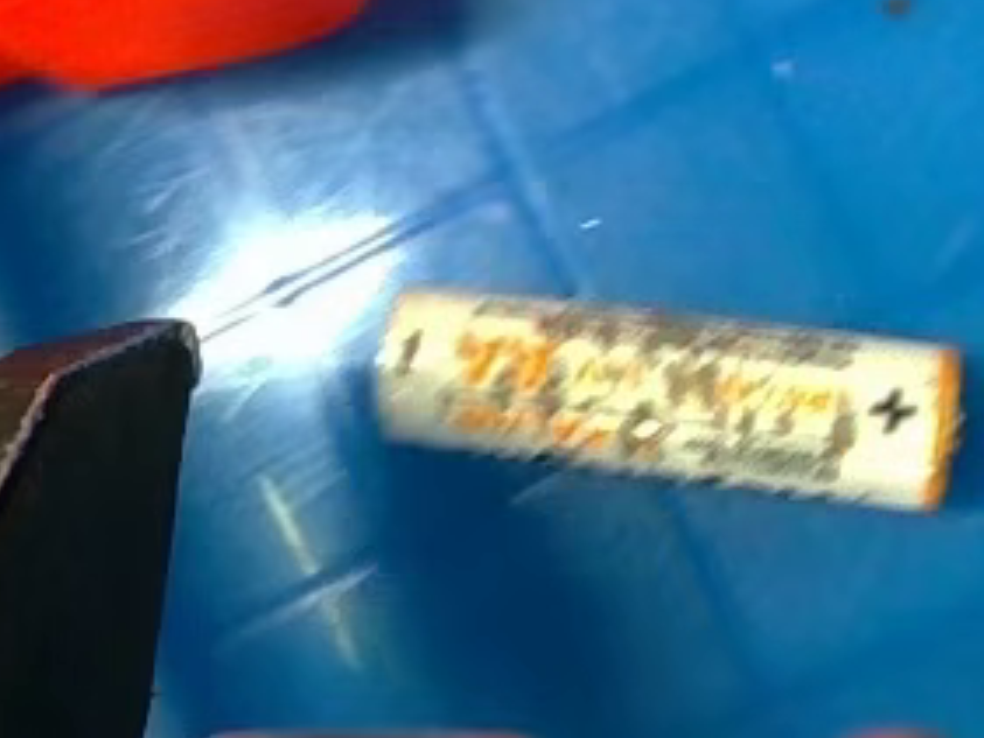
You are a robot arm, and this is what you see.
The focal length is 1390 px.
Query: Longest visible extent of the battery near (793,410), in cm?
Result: 4.4 cm.
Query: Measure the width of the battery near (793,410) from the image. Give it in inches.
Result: 0.5 in.
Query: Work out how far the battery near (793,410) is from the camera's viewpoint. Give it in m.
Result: 0.102 m.
